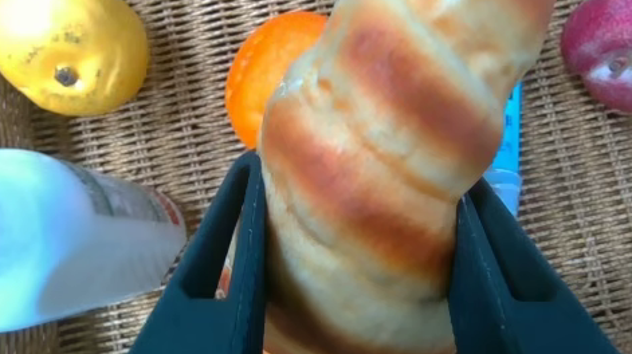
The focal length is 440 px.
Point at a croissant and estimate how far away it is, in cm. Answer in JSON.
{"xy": [395, 138], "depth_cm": 8.4}
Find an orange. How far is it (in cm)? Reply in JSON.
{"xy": [267, 65], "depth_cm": 18.0}
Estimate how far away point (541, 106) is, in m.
0.246
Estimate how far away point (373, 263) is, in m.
0.091
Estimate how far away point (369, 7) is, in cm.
8.4
